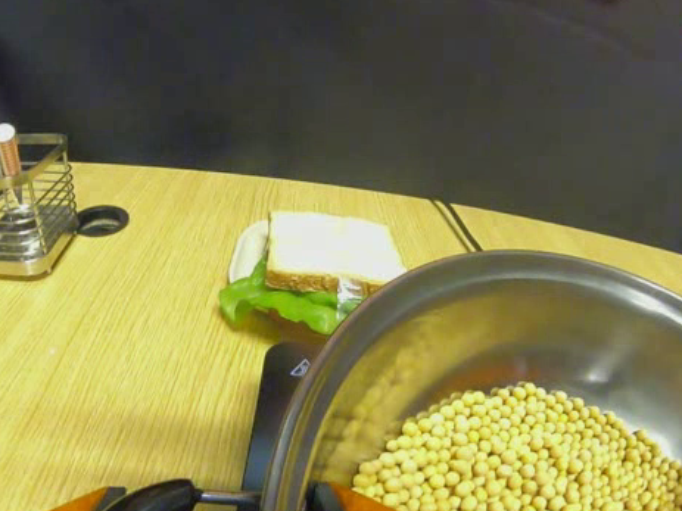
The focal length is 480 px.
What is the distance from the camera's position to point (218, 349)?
272mm

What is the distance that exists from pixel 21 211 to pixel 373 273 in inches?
9.67

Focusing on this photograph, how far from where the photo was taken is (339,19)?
0.439 metres

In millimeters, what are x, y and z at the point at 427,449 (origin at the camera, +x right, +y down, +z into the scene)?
(42, 91, 182)

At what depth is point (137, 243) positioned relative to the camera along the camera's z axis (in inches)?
13.81

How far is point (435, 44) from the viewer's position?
1.501 feet

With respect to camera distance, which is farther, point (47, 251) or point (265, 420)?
point (47, 251)

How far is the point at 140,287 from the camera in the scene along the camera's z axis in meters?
0.304

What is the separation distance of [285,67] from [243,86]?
0.054 m

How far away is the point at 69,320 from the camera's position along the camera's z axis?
258 mm

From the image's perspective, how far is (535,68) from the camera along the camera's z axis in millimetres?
470

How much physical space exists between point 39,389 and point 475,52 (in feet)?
1.751

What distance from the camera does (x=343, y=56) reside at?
46.6 centimetres

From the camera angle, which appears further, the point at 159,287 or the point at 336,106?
the point at 336,106

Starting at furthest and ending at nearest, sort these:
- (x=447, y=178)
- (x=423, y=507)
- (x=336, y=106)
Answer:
(x=447, y=178) > (x=336, y=106) > (x=423, y=507)

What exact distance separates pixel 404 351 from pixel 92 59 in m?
0.507

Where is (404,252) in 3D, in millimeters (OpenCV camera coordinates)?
(60, -4, 436)
